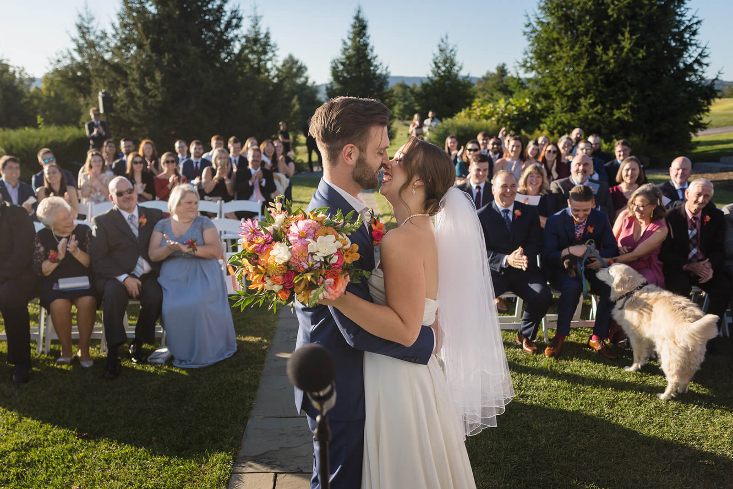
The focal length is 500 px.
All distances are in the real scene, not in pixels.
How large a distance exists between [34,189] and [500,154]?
9708mm

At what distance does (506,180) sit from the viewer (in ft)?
19.3

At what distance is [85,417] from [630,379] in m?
5.06

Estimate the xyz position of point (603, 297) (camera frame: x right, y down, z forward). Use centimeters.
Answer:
(268, 60, 563)

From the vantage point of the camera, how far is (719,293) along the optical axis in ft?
19.1

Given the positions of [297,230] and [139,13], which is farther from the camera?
[139,13]

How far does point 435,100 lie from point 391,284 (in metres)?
35.7

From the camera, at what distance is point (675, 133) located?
2028cm

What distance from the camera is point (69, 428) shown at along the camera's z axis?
412cm

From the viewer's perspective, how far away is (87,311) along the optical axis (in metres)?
5.33

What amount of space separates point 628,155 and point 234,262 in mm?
11034

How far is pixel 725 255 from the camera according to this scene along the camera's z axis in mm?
5996

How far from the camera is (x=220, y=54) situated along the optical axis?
25125 mm

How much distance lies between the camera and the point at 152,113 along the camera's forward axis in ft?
78.2

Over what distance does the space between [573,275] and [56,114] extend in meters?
32.0

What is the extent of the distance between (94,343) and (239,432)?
2978 millimetres

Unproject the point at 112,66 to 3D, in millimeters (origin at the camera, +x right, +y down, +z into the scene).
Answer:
(-12719, -8884, 24828)

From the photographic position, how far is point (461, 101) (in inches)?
1412

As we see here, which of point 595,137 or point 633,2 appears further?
point 633,2

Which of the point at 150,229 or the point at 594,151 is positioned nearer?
the point at 150,229

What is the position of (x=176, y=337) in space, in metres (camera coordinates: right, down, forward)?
(-2.02, 0.99, 5.28)

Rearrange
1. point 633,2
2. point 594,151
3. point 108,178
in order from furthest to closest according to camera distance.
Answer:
point 633,2 > point 594,151 > point 108,178

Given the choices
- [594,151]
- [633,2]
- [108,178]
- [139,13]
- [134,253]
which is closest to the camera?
[134,253]
